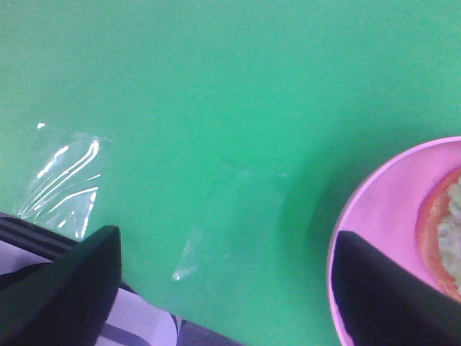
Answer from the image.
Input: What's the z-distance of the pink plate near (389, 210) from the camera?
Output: 11.0 inches.
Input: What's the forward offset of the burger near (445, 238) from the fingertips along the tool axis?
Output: 3.7 inches.
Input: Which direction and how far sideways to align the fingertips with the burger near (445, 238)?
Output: 5.5 inches to the right.
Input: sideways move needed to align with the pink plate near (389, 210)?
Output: 4.9 inches to the right.
